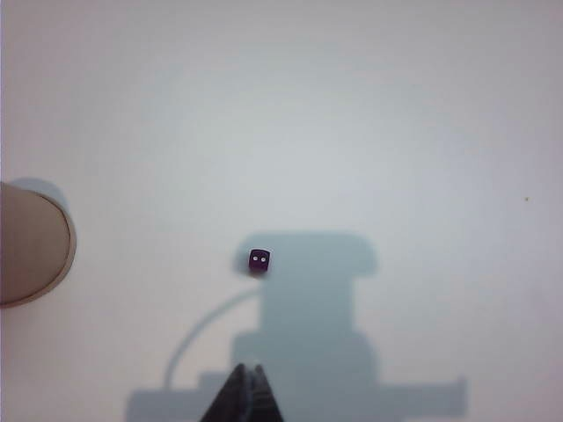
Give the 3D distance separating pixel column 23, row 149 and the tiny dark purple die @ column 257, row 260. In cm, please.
About 17.6 centimetres apart.
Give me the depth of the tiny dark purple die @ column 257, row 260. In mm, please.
That's 244 millimetres.
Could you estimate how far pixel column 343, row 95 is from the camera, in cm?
I'd estimate 29.3 centimetres.
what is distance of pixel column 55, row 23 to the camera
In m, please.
0.298 metres from the camera.
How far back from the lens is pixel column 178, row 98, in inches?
Around 11.2 inches.
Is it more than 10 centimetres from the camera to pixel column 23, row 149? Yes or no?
yes
